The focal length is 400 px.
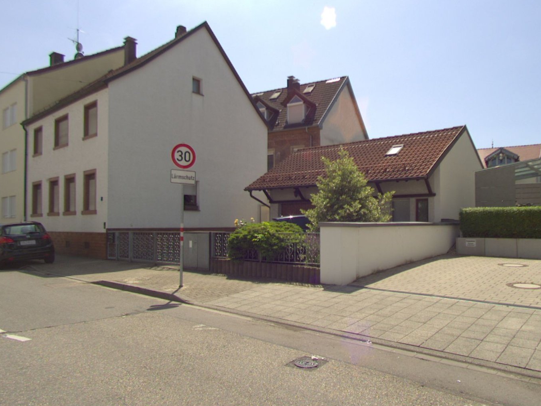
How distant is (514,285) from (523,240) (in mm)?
5557

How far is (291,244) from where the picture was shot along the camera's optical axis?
9974 millimetres

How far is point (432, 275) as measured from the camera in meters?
8.98

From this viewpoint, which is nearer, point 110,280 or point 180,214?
point 110,280

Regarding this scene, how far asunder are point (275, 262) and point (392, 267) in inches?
126

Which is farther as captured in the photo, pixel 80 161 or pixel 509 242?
pixel 80 161

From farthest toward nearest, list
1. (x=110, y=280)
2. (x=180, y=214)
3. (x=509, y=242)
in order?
(x=180, y=214)
(x=509, y=242)
(x=110, y=280)

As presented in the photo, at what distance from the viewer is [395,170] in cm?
1493

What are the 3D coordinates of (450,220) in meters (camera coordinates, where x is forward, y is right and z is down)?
(14.96, 7.01, 0.68)

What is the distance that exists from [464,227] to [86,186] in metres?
15.6

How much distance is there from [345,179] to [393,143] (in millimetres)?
6723

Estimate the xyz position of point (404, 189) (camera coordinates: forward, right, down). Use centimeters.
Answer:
(1549, 535, -53)

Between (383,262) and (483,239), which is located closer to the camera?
(383,262)

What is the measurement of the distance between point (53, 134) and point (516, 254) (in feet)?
68.9

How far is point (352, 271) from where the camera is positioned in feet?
29.1

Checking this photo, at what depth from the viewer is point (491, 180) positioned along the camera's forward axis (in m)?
14.8

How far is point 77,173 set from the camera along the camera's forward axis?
18627 millimetres

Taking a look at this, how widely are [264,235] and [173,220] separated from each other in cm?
985

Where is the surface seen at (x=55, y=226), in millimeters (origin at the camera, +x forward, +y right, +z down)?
(20313, -10279, 1122)

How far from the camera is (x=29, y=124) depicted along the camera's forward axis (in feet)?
76.7

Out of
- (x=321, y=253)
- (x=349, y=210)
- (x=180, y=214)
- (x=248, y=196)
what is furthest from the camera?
(x=248, y=196)

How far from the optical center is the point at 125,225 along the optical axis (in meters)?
17.3

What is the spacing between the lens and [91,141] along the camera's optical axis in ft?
58.2
